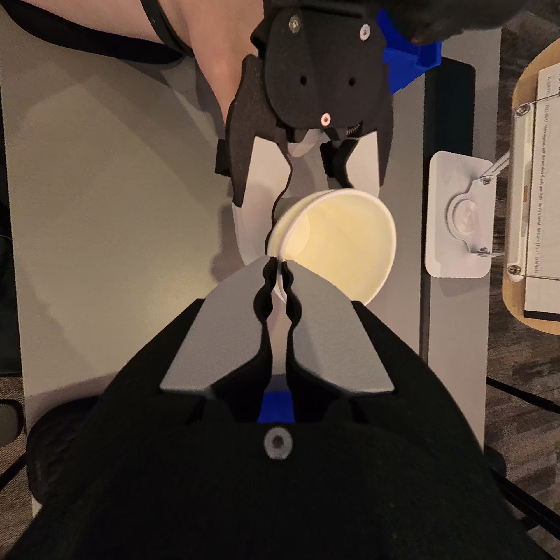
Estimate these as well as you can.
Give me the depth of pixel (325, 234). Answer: I'd say 19.0 cm.
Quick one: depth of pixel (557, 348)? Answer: Roughly 173.7 cm.
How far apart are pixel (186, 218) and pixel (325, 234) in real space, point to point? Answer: Roughly 20.5 cm.
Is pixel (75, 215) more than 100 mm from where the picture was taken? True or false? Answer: true
